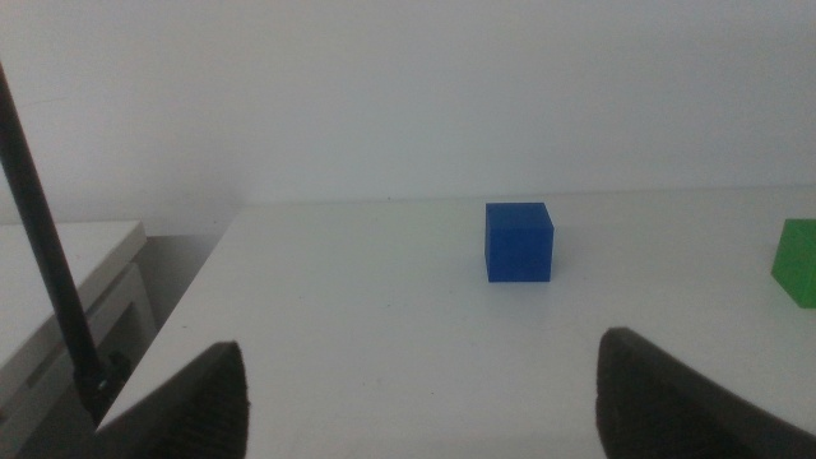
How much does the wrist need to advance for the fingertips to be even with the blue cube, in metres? 0.327
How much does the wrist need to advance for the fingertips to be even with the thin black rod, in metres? 0.309
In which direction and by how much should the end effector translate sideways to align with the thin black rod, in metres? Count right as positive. -0.277
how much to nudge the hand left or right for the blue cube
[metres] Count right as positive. +0.086
